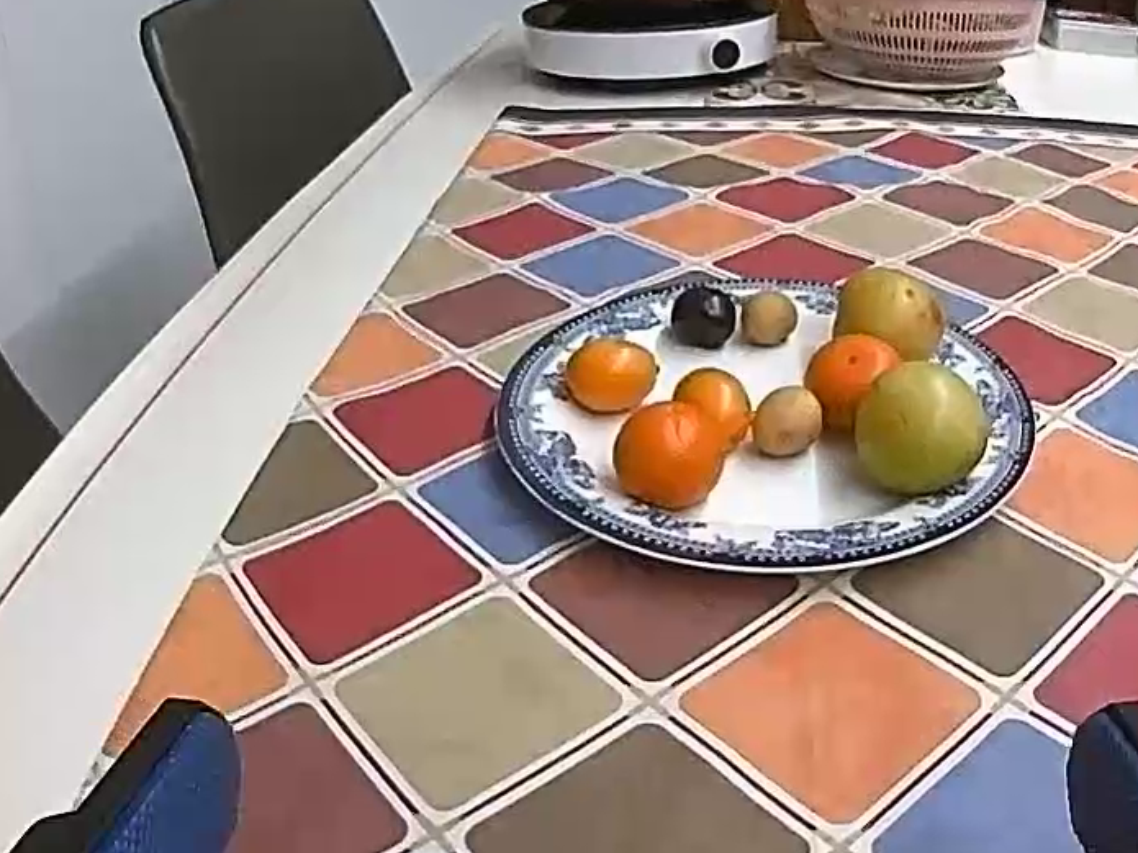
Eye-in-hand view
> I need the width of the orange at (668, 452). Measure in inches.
1.5 in
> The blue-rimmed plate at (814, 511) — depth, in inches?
14.2 in
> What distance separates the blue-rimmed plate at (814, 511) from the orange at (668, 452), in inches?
2.3 in
